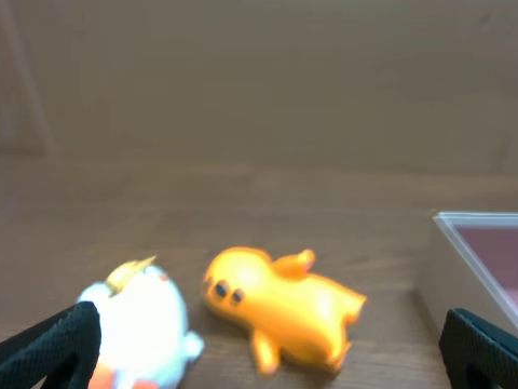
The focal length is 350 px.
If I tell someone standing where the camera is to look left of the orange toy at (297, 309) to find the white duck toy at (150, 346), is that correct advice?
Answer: yes
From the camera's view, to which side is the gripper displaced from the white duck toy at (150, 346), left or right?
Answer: right
